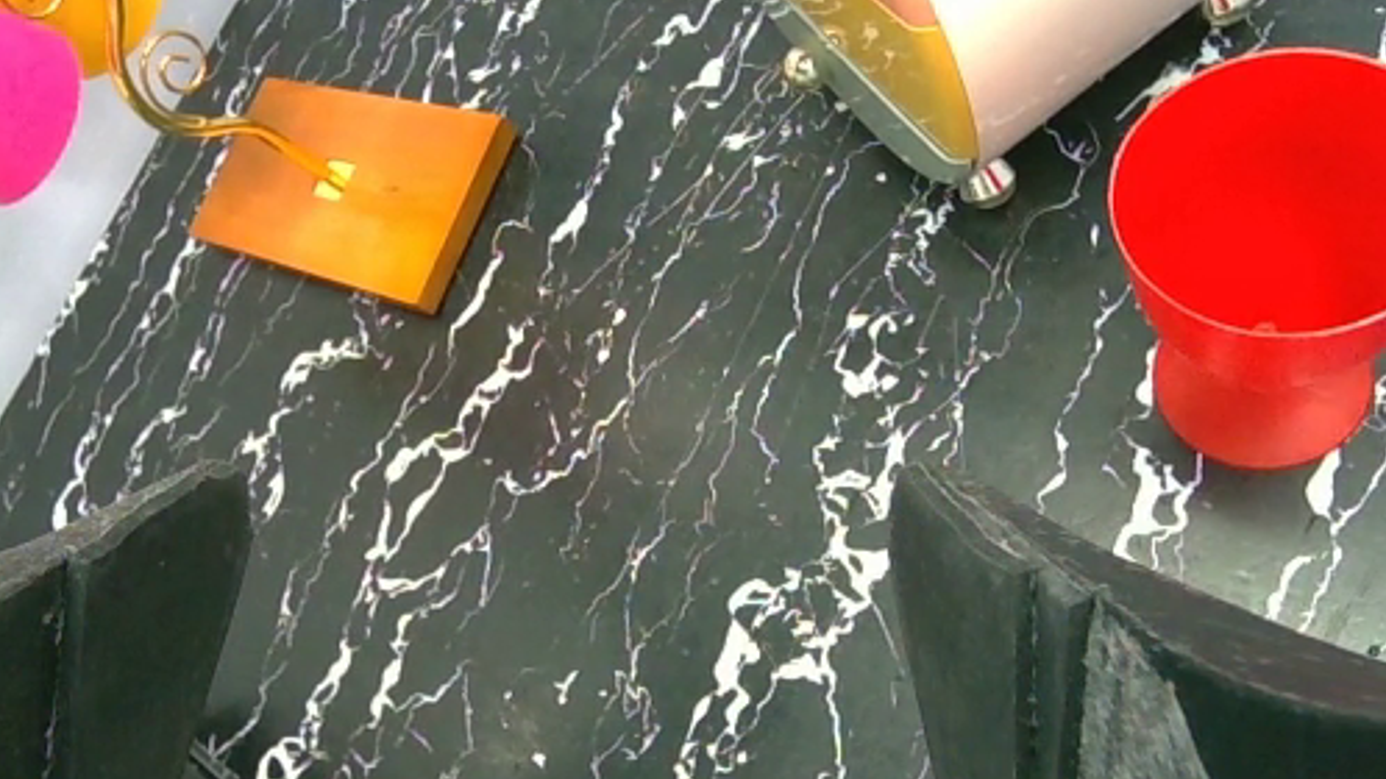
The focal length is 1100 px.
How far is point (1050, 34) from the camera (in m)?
0.357
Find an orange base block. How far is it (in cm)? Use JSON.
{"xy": [385, 237], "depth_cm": 62.9}
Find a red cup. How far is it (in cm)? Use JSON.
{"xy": [1295, 193], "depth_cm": 33.5}
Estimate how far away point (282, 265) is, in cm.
69.0
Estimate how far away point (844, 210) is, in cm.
52.6
